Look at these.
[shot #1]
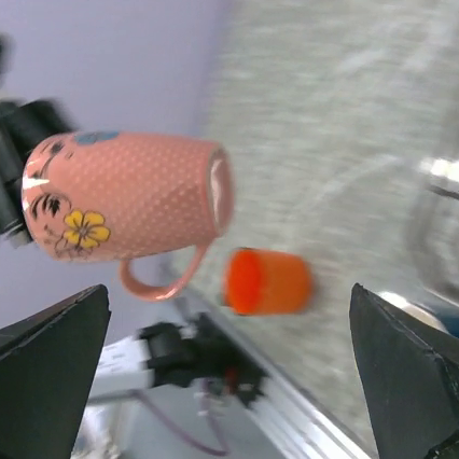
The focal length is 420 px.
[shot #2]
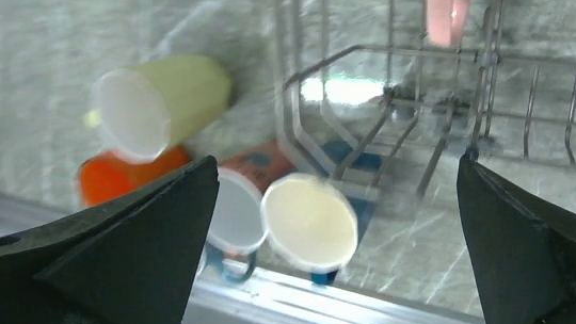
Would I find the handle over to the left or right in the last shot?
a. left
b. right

b

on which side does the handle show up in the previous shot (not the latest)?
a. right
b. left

b

